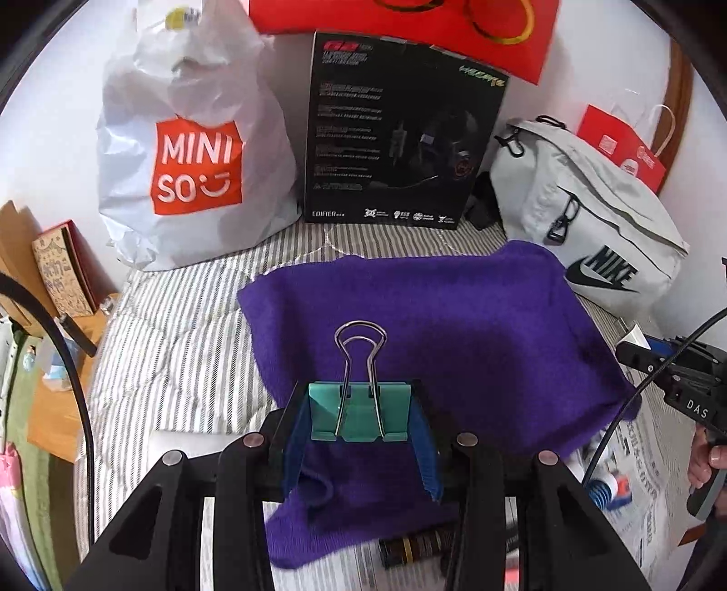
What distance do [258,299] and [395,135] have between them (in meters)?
0.217

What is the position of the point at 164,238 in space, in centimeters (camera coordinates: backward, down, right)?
(-21.9, -7.6, -19.1)

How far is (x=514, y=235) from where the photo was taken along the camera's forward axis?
33.9 centimetres

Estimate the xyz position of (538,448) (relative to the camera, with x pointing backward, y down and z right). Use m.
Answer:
(-0.181, 0.112, 0.152)

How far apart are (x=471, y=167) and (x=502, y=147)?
9.3 centimetres

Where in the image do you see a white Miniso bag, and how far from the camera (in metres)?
(191, 150), 0.160 metres

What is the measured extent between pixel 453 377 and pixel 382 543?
142 mm

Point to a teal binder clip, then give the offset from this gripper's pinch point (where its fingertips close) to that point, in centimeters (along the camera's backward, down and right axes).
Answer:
(358, 411), offset (2.5, 0.3, 0.0)

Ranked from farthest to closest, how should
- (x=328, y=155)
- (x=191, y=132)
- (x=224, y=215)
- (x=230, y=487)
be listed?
1. (x=328, y=155)
2. (x=224, y=215)
3. (x=191, y=132)
4. (x=230, y=487)

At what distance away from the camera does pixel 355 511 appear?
147mm

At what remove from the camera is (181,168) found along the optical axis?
0.168 m

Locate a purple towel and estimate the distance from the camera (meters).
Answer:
(454, 328), 0.250 meters

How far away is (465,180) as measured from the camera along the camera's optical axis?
0.301 m

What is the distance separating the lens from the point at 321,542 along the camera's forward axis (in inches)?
4.39

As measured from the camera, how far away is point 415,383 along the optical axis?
0.108 meters

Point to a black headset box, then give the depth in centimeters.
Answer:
(400, 132), 24.7 centimeters

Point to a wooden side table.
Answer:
[49, 409]

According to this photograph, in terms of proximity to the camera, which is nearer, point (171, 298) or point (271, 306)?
point (271, 306)

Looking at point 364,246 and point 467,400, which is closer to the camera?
point 467,400

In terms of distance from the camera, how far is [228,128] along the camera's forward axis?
5.96 inches

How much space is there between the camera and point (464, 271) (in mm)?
270

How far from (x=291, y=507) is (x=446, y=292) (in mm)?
233
